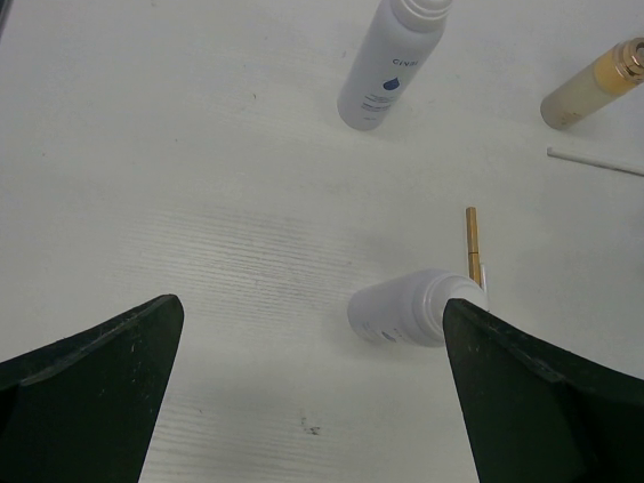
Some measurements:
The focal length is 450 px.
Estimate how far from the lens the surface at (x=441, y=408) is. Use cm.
34.7 cm
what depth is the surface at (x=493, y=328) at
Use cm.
11.1 cm
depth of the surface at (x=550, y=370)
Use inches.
3.3 in
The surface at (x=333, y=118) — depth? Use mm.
381 mm
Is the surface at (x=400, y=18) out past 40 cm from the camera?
Nope
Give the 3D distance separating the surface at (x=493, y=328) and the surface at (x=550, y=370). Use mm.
27 mm
